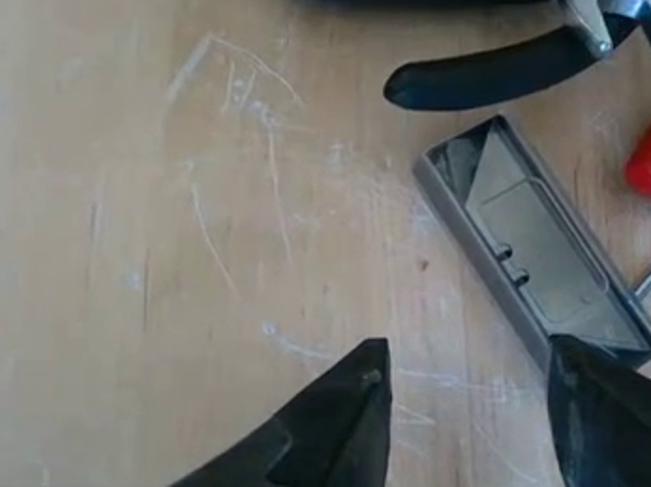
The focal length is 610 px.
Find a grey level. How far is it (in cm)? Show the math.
Pixel: (535, 246)
Opposite edges: (489, 289), (585, 223)
Apparent size = √((585 - 489)² + (289 - 223)²) = 116 px
Real size ≈ 2.6 cm
Depth = focal length × real size / apparent size = 610 × 2.6 / 116 = 13.7 cm
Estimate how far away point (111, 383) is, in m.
0.11
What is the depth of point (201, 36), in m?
0.14
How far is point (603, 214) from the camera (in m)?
0.15
